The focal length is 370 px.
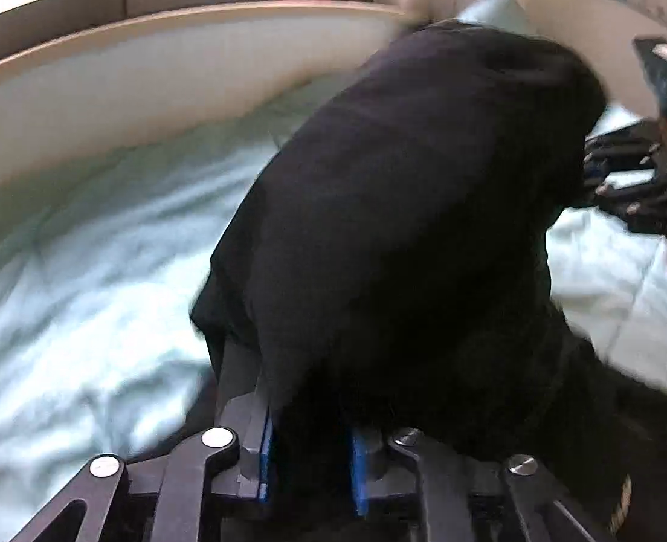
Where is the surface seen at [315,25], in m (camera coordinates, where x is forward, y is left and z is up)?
(0.572, 0.027, 0.445)

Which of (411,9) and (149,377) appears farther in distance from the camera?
(411,9)

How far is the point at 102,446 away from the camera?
0.770 ft

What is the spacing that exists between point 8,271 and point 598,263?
2.643 ft

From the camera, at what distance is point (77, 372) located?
0.27 meters

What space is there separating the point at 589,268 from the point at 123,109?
2.397 ft

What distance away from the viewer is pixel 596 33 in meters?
0.59

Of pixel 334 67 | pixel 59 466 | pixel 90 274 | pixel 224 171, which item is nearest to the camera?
pixel 59 466

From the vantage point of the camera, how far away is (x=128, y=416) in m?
0.26

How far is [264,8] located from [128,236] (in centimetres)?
41.2

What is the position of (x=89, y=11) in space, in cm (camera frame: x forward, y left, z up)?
(36.9, 36.4, 39.5)

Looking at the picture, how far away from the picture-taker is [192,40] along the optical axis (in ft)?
1.46

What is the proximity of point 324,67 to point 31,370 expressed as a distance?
688mm

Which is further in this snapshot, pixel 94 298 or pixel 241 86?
pixel 241 86

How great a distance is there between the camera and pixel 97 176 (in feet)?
1.40

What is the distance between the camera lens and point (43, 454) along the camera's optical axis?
20.9cm

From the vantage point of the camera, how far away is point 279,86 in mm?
617

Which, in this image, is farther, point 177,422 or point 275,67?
point 275,67

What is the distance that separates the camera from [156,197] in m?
0.44

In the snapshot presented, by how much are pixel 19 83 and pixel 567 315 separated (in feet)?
2.51

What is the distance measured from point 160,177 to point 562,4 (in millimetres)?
970

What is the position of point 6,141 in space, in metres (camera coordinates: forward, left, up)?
(0.324, 0.427, 0.171)

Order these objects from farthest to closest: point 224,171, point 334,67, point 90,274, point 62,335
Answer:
1. point 334,67
2. point 224,171
3. point 90,274
4. point 62,335
